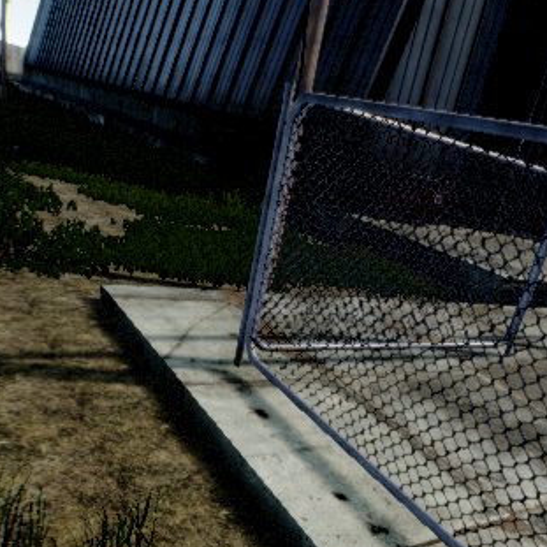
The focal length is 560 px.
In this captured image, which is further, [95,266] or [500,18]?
[500,18]

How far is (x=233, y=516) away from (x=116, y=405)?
4.66 ft

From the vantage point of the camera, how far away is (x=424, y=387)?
16.9 ft

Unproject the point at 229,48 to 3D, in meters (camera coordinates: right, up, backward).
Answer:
(-1.39, 7.47, -21.26)

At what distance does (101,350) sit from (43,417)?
124cm

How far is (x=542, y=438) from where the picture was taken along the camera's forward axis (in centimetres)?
453

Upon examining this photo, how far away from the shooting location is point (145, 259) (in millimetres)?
7870

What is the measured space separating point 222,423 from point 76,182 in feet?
34.2

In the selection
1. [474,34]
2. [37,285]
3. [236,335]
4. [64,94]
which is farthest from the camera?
[64,94]

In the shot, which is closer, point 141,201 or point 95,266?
point 95,266

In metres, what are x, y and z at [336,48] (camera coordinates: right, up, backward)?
(1.73, 5.70, -15.88)

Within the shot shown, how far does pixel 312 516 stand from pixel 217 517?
1.80 feet

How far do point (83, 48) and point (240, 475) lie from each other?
39.1 meters

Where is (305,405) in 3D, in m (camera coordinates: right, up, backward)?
(0.22, -0.95, -3.88)

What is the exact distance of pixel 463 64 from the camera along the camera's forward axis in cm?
1579

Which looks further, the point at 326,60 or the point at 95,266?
the point at 326,60

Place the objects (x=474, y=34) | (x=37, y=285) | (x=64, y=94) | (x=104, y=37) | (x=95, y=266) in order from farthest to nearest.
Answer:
(x=64, y=94) > (x=104, y=37) > (x=474, y=34) > (x=95, y=266) > (x=37, y=285)

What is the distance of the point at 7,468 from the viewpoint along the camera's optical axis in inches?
126

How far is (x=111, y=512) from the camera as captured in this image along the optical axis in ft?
9.74

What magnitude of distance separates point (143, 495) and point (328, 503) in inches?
42.1

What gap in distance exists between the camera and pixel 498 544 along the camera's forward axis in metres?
2.97

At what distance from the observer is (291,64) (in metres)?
17.6

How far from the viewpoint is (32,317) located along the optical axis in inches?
214
